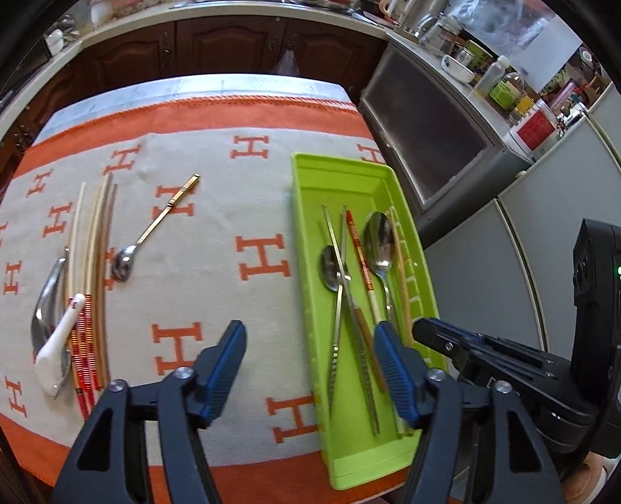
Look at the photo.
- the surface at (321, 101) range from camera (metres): 0.375
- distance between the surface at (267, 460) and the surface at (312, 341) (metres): 0.116
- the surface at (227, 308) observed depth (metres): 0.197
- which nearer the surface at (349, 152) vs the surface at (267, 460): surface at (267, 460)
